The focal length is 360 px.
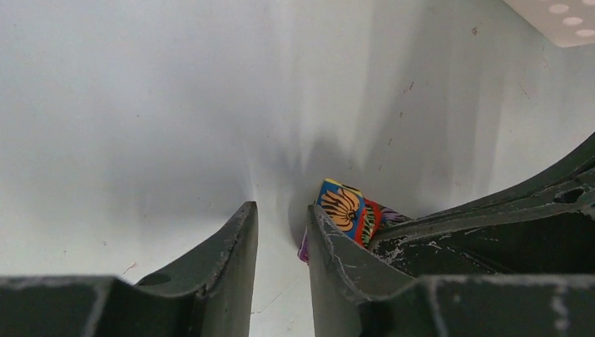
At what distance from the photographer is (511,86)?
224 mm

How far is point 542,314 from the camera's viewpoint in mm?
33

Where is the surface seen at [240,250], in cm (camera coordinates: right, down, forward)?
(-1.6, 2.2, 9.7)

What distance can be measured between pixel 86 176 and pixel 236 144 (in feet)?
0.185

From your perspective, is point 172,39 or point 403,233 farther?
point 403,233

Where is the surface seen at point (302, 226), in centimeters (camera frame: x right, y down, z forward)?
(0.2, 2.7, 16.5)

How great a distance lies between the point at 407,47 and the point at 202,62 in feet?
0.347

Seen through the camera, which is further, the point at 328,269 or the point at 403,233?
the point at 403,233

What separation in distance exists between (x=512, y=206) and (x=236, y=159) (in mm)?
111

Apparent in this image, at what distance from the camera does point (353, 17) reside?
16.7cm

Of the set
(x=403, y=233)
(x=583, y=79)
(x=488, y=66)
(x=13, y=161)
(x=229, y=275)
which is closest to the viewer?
(x=229, y=275)

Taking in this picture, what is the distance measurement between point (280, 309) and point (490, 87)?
17.4 centimetres

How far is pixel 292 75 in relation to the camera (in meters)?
0.156

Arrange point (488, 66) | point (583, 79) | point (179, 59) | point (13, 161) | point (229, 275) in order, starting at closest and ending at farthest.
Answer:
point (229, 275) → point (13, 161) → point (179, 59) → point (488, 66) → point (583, 79)

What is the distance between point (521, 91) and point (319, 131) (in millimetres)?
149

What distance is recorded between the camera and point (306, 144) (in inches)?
6.40

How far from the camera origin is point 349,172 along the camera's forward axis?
0.175 metres

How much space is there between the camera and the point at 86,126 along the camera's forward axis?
122mm

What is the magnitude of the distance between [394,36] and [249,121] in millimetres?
88

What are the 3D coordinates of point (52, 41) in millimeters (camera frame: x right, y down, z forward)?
(-82, -42, 115)

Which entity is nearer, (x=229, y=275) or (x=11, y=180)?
(x=229, y=275)

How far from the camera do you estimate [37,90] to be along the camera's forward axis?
0.114 metres

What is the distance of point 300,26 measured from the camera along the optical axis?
0.511 feet
